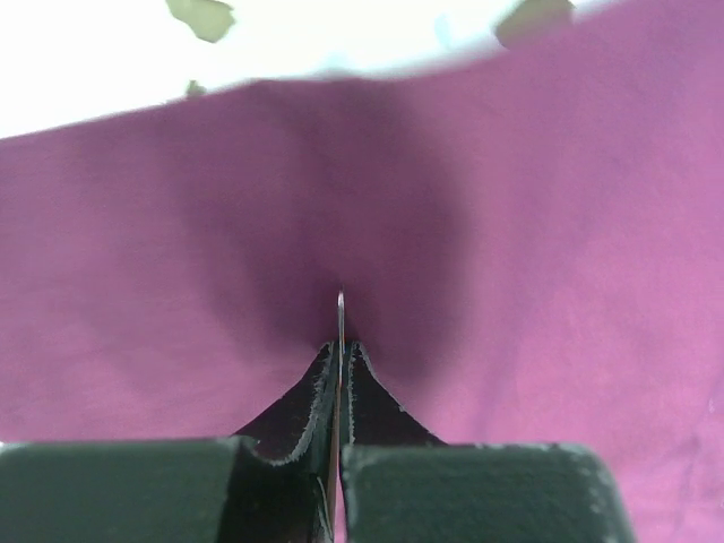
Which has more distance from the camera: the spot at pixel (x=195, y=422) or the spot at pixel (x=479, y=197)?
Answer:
the spot at pixel (x=195, y=422)
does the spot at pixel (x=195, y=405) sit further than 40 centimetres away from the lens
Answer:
no
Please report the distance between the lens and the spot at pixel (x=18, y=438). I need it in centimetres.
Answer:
about 14.3 centimetres
